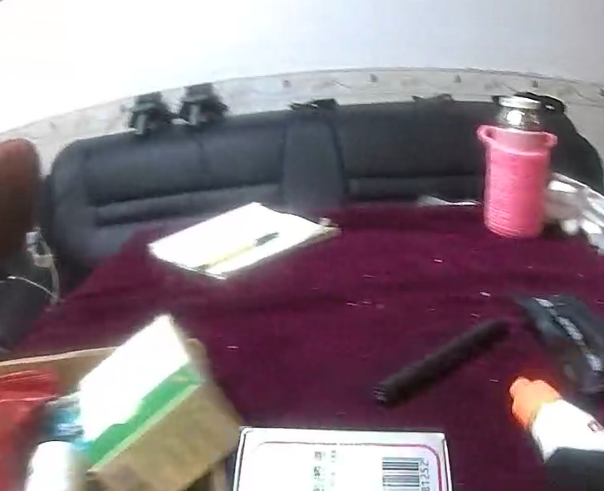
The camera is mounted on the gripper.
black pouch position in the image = (582, 343)
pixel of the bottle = (562, 422)
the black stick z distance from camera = 36.0 centimetres
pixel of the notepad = (242, 239)
